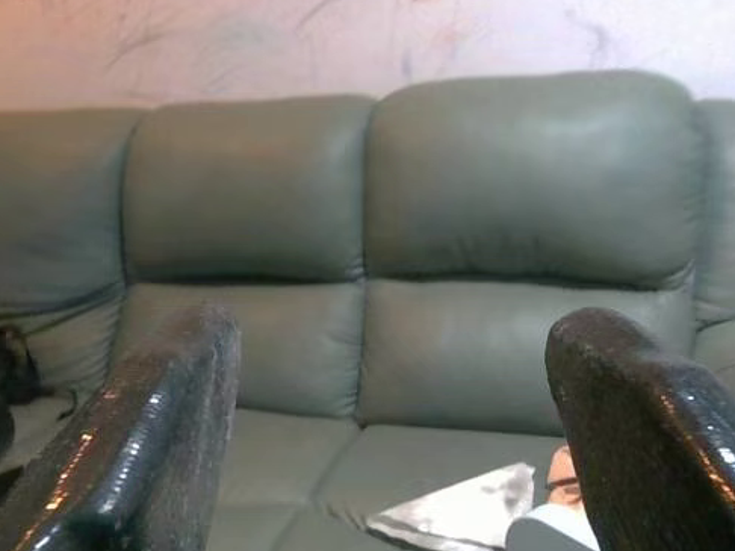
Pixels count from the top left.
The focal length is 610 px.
Q: For the spot at (463, 538) and the spot at (406, 11), which is farther from the camera? Answer in JSON.
A: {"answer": "spot at (406, 11)"}
Q: For the spot at (651, 230) and the spot at (404, 14), which is farther from the camera? Answer in JSON.
A: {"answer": "spot at (404, 14)"}
Q: Please compute the straight-line distance between the spot at (468, 156) and the spot at (404, 14). Answer in cm. Answer in JSON.
A: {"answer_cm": 40.1}
Q: How much distance separates the camera from the spot at (664, 286) in cm? Answer in JSON.
A: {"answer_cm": 92.3}
Q: quick q: the spot at (468, 156) under 200 cm from the cam? Answer in JSON.
A: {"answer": true}
Q: camera to the spot at (377, 270) distance pls
Answer in cm. Answer in JSON.
A: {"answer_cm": 102.8}
